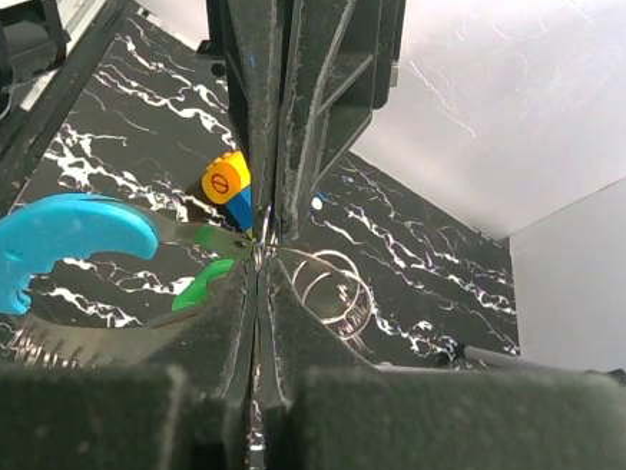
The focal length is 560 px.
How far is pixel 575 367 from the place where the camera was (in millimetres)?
796

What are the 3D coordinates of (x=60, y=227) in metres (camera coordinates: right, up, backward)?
(-0.080, 0.002, -0.172)

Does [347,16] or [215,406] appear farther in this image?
[347,16]

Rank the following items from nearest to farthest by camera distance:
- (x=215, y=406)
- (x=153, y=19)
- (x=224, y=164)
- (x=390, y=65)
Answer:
(x=215, y=406)
(x=390, y=65)
(x=224, y=164)
(x=153, y=19)

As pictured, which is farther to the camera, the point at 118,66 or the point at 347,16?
the point at 118,66

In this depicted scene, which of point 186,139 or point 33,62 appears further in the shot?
point 186,139

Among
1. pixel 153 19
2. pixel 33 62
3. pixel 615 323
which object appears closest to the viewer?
pixel 33 62

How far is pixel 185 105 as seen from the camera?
66.1 cm

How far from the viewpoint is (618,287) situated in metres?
0.798

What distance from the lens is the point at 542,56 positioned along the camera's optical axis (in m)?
0.720

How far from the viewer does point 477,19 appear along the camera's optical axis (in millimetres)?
688

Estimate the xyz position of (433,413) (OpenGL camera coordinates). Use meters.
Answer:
(0.007, -0.010, -0.034)

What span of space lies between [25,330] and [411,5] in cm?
56.0

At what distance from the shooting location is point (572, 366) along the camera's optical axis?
0.801 m

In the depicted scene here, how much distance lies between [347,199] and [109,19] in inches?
15.03

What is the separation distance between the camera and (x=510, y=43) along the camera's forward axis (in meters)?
0.710

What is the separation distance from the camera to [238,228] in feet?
2.075

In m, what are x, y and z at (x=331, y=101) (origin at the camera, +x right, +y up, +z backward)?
(0.006, 0.041, -0.172)

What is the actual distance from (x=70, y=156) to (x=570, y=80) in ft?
2.044

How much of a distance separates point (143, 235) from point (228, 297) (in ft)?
0.229

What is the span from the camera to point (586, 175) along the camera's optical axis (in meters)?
0.872

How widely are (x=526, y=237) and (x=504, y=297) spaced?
130 millimetres

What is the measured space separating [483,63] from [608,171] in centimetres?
27.6
